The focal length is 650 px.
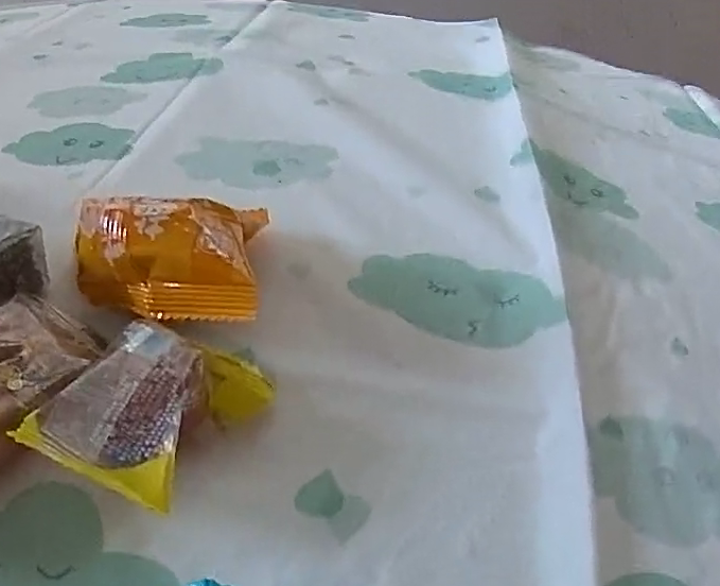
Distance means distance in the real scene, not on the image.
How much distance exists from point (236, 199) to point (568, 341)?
0.13 metres

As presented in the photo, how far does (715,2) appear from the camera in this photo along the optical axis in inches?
38.01

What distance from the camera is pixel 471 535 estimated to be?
0.481 ft

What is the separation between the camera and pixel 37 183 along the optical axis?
253 mm

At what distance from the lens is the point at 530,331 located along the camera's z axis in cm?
20.6

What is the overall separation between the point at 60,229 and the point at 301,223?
0.296 ft

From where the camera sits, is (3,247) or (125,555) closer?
(125,555)

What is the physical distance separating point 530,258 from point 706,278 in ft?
0.29

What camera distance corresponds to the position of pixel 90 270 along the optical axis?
182mm

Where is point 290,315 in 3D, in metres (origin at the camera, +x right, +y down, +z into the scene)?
(-0.021, 0.007, 0.200)

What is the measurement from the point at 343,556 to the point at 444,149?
0.21m

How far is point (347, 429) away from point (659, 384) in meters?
0.11

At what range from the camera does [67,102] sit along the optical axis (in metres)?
0.32

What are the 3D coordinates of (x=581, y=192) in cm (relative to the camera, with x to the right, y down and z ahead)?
(10.3, -5.0, 29.2)

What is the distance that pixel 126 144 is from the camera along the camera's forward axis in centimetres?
28.2

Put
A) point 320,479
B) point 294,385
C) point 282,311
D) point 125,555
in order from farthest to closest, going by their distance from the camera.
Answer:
1. point 282,311
2. point 294,385
3. point 320,479
4. point 125,555

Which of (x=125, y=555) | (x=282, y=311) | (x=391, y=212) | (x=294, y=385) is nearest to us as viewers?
(x=125, y=555)

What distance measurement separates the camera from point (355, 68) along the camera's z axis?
0.38 m

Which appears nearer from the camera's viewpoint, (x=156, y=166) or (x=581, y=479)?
(x=581, y=479)

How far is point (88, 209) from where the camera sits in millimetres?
173

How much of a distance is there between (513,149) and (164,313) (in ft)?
0.65

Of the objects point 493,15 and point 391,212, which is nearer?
point 391,212

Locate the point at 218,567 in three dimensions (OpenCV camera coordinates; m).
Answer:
(-0.032, 0.060, 0.133)
